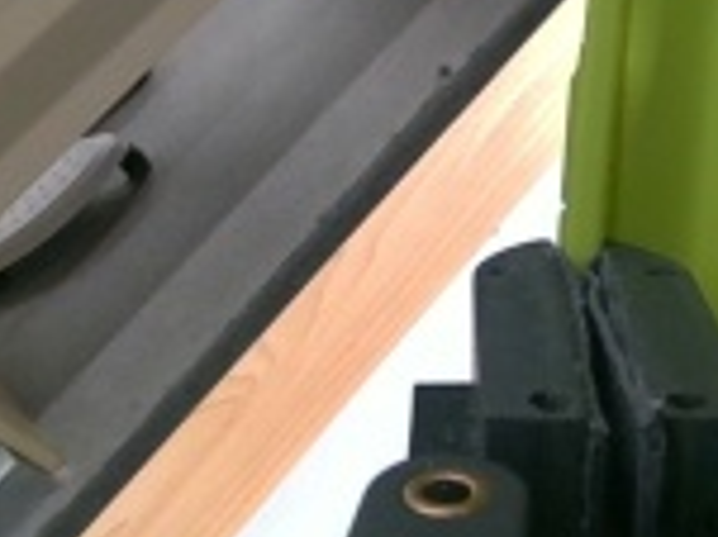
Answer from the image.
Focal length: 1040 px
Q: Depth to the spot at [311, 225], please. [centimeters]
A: 157.5 cm or so.
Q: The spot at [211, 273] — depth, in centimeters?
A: Its depth is about 163.5 cm.
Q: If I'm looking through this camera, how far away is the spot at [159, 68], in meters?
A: Depth: 2.212 m.
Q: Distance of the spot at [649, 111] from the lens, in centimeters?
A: Its depth is about 9.5 cm.
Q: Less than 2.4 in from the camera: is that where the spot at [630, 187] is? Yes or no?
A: No
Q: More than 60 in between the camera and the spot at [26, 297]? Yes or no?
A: Yes
